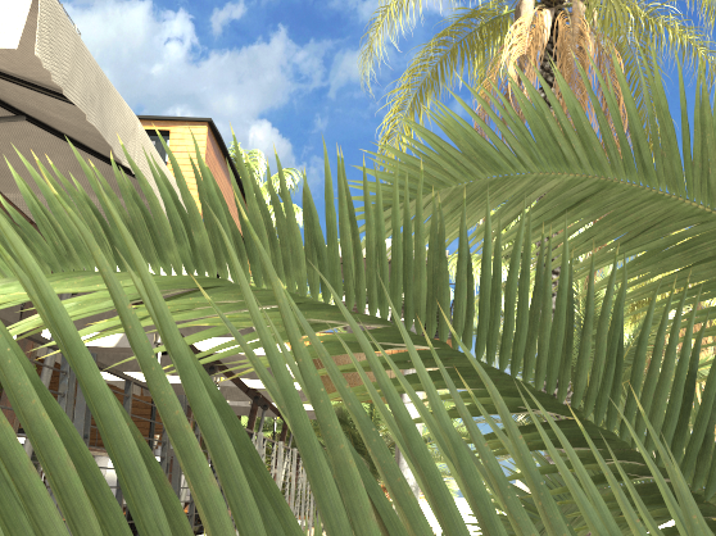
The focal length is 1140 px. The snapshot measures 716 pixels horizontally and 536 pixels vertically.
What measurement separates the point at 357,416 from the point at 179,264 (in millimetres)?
978

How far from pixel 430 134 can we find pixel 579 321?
618 inches

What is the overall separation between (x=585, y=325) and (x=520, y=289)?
0.10m

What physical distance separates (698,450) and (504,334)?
0.29 metres

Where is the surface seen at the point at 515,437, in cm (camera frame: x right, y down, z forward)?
(11, 12, 80)

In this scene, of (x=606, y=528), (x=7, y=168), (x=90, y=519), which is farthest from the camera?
(x=7, y=168)

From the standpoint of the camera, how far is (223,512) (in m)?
0.62

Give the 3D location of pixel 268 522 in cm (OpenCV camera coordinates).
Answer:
(-5, 15, 64)

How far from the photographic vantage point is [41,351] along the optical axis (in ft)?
35.3

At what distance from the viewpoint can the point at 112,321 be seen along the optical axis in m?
1.50

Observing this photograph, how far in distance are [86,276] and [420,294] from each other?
1.60 ft

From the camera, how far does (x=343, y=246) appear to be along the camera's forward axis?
5.44 feet

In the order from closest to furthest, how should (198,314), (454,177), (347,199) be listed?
1. (198,314)
2. (347,199)
3. (454,177)

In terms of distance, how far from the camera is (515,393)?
1.41 m

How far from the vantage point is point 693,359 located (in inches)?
63.7

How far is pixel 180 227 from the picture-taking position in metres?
1.73

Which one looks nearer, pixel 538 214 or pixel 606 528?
pixel 606 528

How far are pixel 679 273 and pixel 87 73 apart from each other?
77.8 inches

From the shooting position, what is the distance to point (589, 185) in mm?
2484

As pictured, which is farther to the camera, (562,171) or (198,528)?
(198,528)

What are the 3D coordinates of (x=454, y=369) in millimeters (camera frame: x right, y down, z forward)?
(123, 131, 1462)

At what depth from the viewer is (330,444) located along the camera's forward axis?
0.68 metres

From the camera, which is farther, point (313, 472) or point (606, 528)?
point (606, 528)
